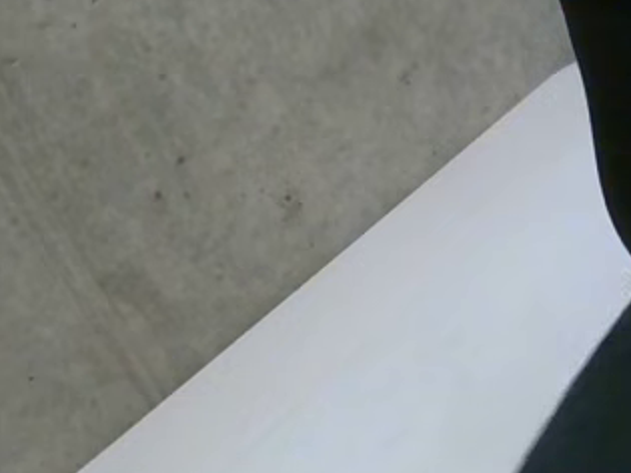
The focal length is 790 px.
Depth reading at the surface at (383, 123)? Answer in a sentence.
The surface at (383, 123) has a depth from the camera of 84.0 centimetres.
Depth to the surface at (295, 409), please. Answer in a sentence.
From the lens, the surface at (295, 409) is about 56.1 centimetres away.
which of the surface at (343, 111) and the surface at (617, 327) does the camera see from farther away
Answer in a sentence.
Comparing the surface at (617, 327) and the surface at (343, 111), the more distant object is the surface at (343, 111).
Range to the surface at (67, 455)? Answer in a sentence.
The surface at (67, 455) has a depth from the camera of 65.6 centimetres.
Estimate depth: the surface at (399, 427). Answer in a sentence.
The camera's distance to the surface at (399, 427) comes out to 48.0 centimetres.
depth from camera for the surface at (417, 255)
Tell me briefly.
The surface at (417, 255) is at a depth of 71.0 centimetres.
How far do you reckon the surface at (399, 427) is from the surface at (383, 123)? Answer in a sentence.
The real-world distance between the surface at (399, 427) and the surface at (383, 123) is approximately 43.0 centimetres.
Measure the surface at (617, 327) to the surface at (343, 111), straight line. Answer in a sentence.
From the surface at (617, 327) to the surface at (343, 111) it is 42.1 centimetres.
